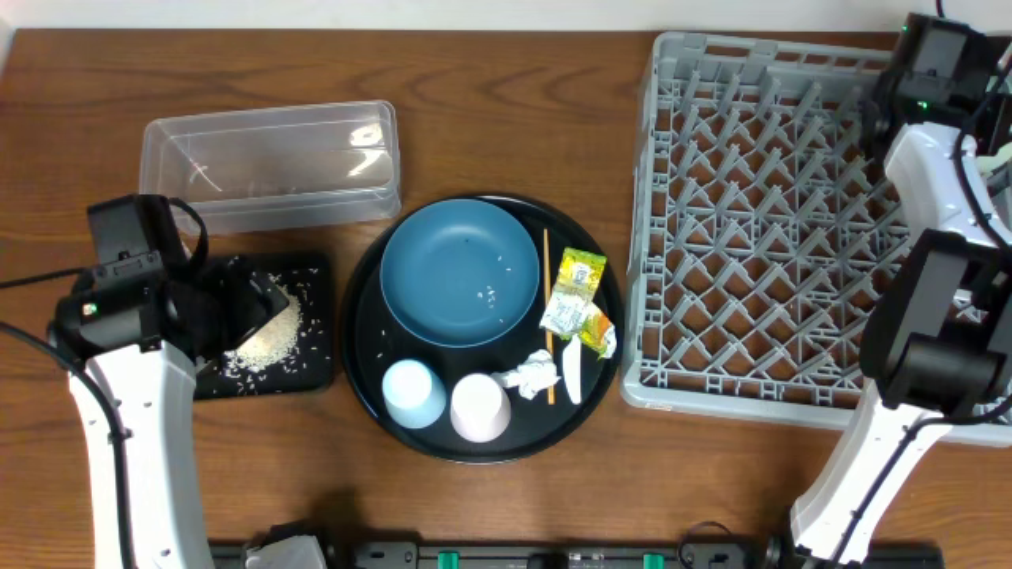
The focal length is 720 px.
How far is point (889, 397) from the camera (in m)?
0.562
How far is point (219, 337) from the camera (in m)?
0.627
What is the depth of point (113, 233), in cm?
53.5
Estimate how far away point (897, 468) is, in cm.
59.9
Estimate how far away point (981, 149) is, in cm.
76.4
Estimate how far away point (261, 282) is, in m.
0.681
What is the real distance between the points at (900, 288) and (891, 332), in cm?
3.5
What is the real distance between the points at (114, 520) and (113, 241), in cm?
21.8
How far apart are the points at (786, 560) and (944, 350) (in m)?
0.269
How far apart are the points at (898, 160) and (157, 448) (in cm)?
65.2
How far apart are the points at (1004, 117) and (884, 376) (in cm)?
38.6
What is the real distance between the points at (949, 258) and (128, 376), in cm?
56.6
